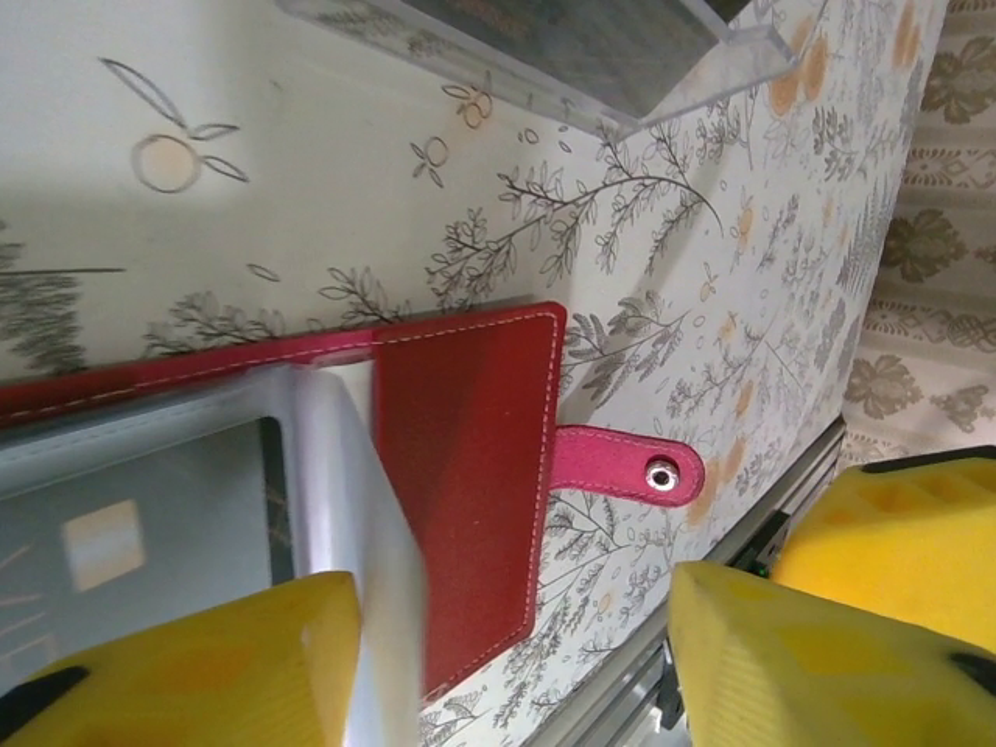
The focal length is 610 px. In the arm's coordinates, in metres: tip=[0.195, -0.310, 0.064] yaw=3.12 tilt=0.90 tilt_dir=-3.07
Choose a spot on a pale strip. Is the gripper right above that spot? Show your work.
Pale strip: at (366, 529)
Where the gripper would land: (363, 512)
Offset right in the picture ~ -0.001 m
Offset up in the picture ~ -0.004 m
Picture right, in the arm's axes = (cos(yaw), sin(yaw)) = (cos(3.12), sin(3.12)) = (-1.000, 0.022)
Picture up, in the arm's axes = (-sin(yaw), cos(yaw)) = (-0.022, -1.000)
Move = offset right * picture right + offset up * picture up = -0.001 * (-1.000, 0.022) + (-0.004) * (-0.022, -1.000) = (0.001, 0.004) m
New position = tip + move = (0.195, -0.310) + (0.001, 0.004) = (0.196, -0.306) m
Distance to move = sqrt(0.001**2 + 0.004**2) = 0.004 m
Lined up (within 0.02 m)? 0.004 < 0.02, so yes
